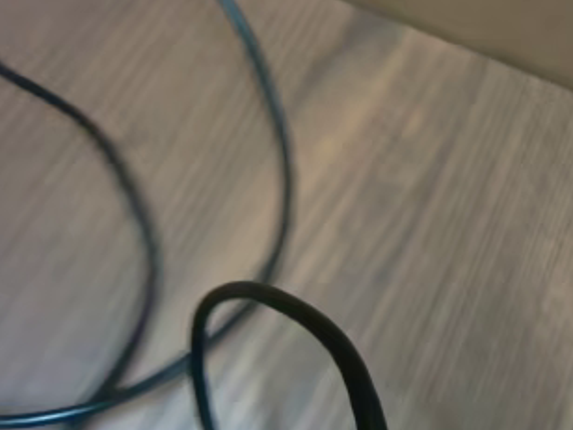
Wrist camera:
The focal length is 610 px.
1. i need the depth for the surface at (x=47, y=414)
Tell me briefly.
The depth of the surface at (x=47, y=414) is 0.245 m.
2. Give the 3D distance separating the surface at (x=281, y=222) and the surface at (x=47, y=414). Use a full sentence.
The distance separating the surface at (x=281, y=222) and the surface at (x=47, y=414) is roughly 0.118 m.
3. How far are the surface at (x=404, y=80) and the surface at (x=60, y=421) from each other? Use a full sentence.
The distance from the surface at (x=404, y=80) to the surface at (x=60, y=421) is 0.210 m.
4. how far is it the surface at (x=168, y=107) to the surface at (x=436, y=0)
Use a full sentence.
The actual distance between the surface at (x=168, y=107) and the surface at (x=436, y=0) is close to 0.135 m.
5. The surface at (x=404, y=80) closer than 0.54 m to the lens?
Yes
